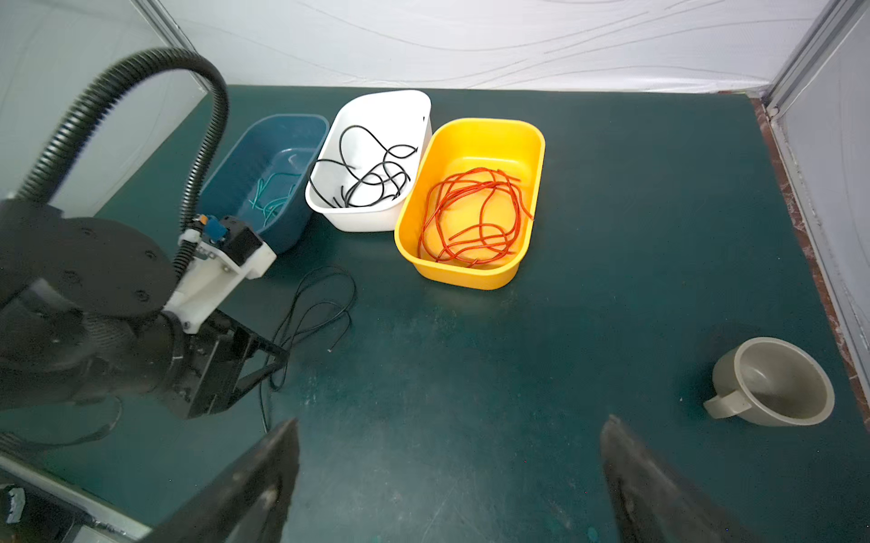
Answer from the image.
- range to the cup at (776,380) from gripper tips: 35.7 cm
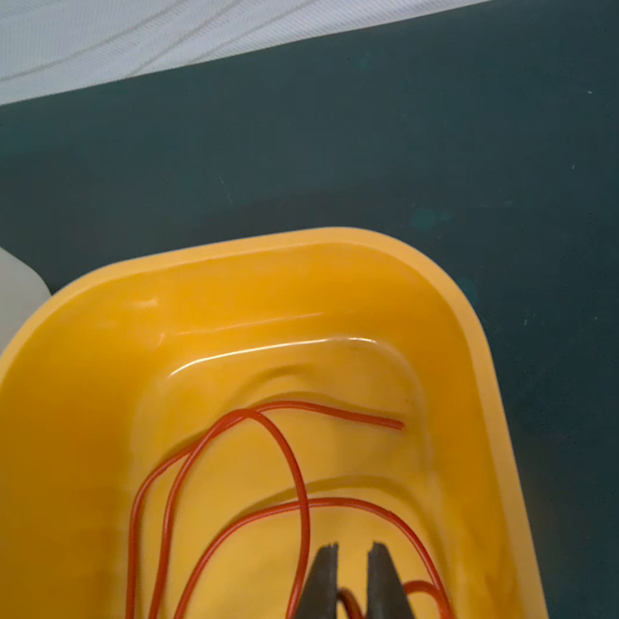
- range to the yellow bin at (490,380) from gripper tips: 5.8 cm
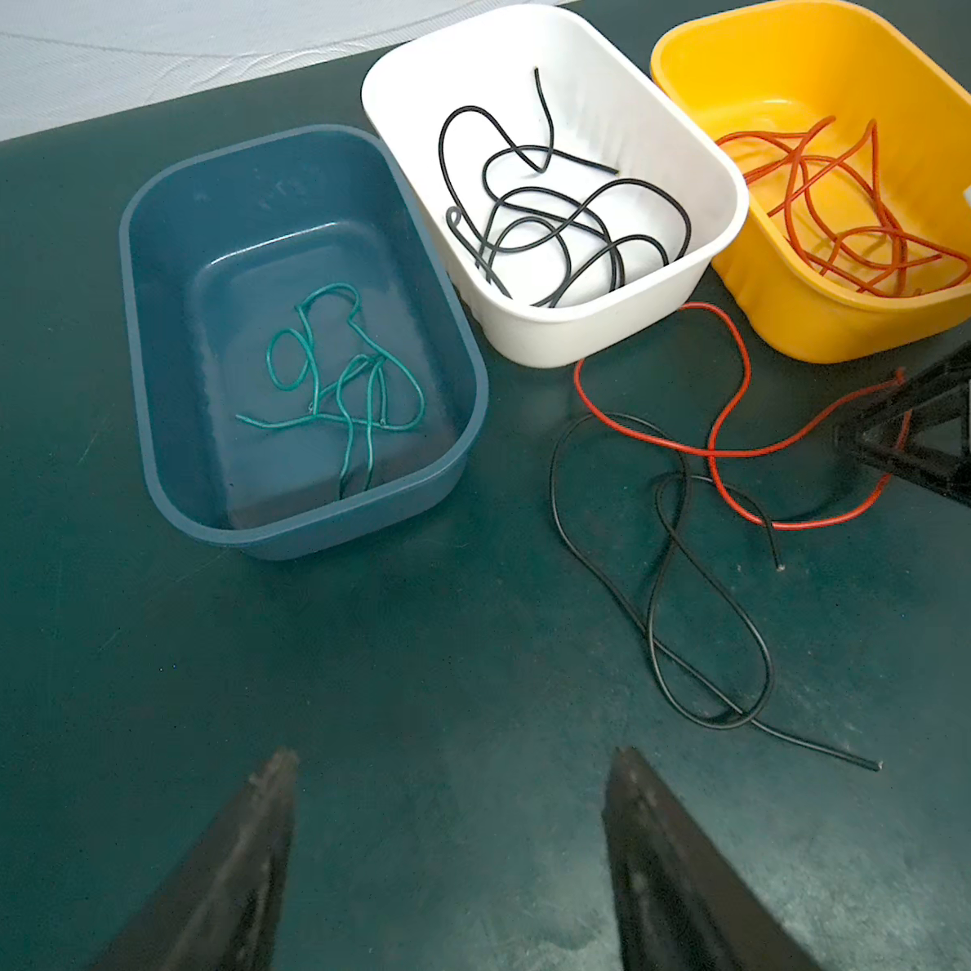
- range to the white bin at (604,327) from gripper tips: 26.2 cm
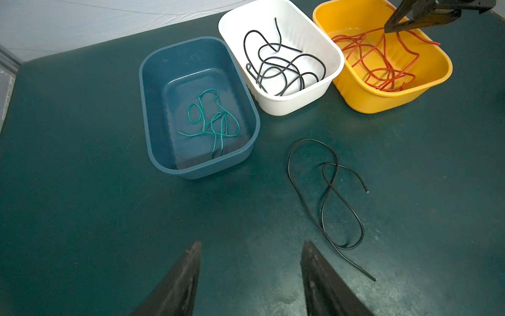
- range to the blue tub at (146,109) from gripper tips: 26.4 cm
